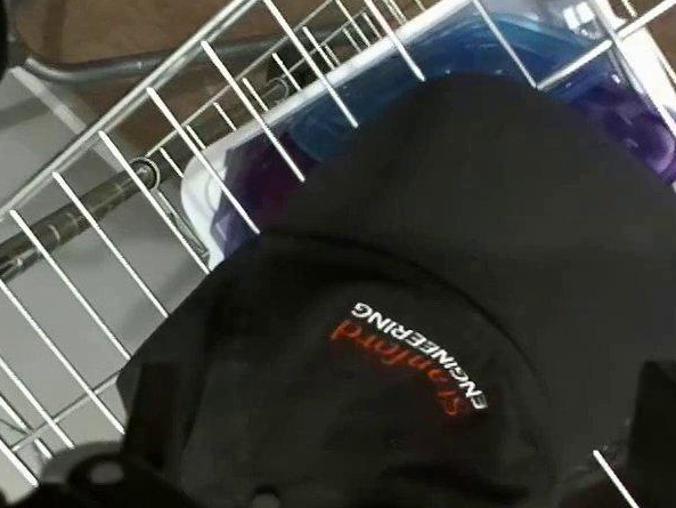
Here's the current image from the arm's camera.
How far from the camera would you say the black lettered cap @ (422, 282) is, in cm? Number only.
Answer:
30.8
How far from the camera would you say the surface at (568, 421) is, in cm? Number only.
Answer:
32.7
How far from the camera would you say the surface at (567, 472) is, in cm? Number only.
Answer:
33.9
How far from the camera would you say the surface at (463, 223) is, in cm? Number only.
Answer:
31.3
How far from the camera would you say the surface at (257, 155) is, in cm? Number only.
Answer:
54.2
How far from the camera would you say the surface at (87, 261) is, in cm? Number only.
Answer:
111.9
